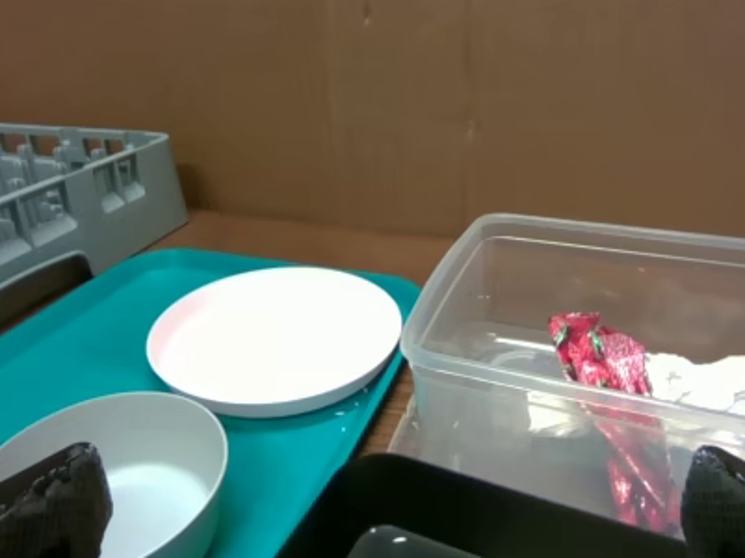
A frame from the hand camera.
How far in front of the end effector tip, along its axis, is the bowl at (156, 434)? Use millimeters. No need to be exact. 188 mm
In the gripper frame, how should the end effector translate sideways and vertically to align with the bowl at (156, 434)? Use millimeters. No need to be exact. left 131 mm, down 156 mm
